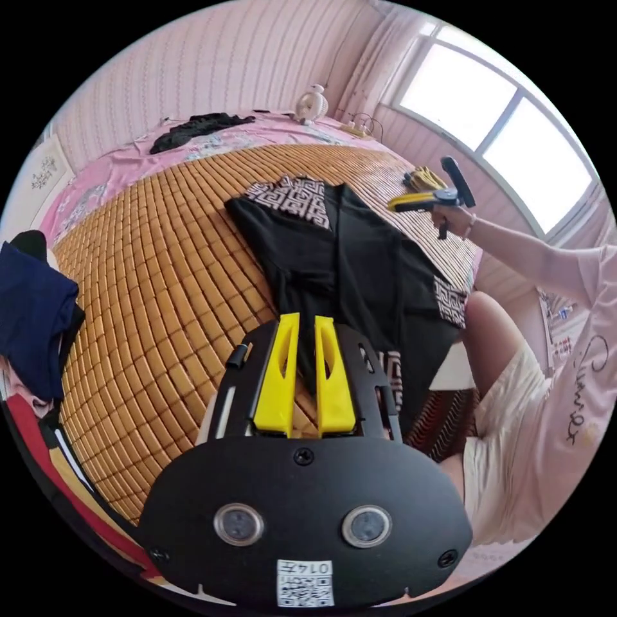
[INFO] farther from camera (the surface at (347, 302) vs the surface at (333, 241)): The surface at (333, 241)
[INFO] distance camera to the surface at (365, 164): 66.7cm
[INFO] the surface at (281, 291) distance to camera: 27.5cm
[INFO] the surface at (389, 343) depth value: 30.4cm
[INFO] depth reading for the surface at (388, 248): 41.1cm
